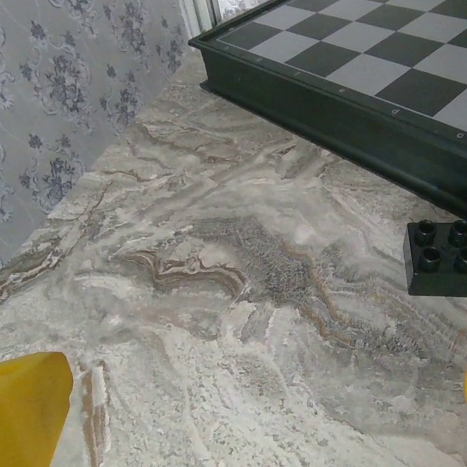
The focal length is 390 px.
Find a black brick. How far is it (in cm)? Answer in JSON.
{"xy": [445, 258], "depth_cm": 18.2}
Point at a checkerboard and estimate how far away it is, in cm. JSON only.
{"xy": [415, 77], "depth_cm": 24.5}
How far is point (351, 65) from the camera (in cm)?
26.7
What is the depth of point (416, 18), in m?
0.30
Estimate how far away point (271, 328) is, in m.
0.19
